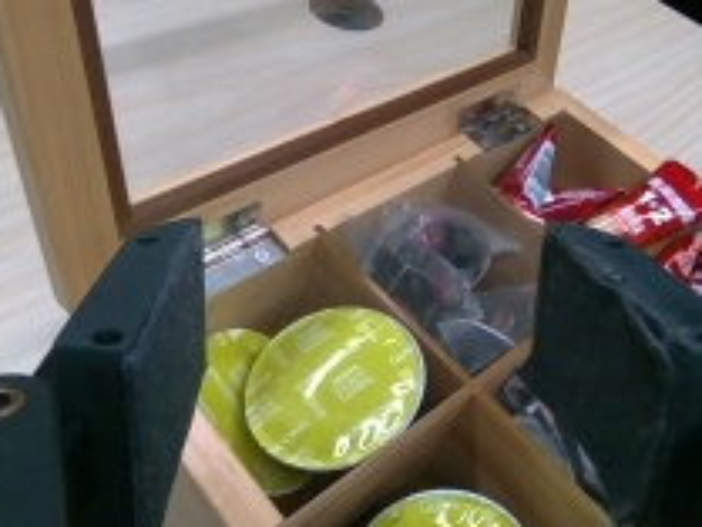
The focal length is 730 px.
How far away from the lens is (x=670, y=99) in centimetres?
47.8

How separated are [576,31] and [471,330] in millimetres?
361

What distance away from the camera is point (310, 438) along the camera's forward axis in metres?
0.201

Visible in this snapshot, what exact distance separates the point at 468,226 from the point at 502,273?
2.1 cm

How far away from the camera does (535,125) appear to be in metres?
0.303

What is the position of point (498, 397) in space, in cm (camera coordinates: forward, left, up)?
(22.7, -4.5, -4.1)

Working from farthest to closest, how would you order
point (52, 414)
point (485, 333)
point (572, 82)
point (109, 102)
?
point (572, 82), point (485, 333), point (109, 102), point (52, 414)

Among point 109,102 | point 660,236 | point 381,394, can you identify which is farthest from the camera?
point 660,236

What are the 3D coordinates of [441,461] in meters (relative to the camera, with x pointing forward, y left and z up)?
(0.223, -0.027, -0.059)

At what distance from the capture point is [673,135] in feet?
1.476

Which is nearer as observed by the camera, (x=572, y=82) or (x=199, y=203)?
(x=199, y=203)

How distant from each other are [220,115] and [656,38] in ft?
1.384

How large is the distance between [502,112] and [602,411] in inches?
8.92

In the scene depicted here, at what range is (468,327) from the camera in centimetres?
22.6

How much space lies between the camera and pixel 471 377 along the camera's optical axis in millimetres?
216

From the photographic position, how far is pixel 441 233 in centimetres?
26.1

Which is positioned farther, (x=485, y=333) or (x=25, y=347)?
(x=25, y=347)

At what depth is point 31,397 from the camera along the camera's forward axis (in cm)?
6.9

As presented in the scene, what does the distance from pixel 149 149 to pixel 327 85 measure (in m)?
0.068

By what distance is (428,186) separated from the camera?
0.266m

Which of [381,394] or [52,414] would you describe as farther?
[381,394]

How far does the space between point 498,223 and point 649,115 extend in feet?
0.808

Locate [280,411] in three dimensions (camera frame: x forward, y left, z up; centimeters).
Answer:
(20.8, 2.0, -4.2)
